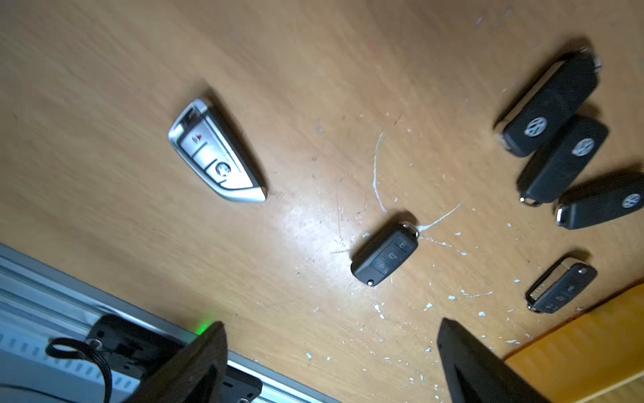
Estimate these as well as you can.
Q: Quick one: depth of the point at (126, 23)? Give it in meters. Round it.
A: 0.14 m
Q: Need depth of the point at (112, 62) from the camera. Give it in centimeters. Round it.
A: 15 cm
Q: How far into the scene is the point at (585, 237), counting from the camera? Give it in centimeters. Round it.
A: 22 cm
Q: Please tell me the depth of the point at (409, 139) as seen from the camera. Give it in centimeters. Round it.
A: 18 cm
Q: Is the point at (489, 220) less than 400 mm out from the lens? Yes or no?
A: yes
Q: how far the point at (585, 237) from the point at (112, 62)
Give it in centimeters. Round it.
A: 42 cm
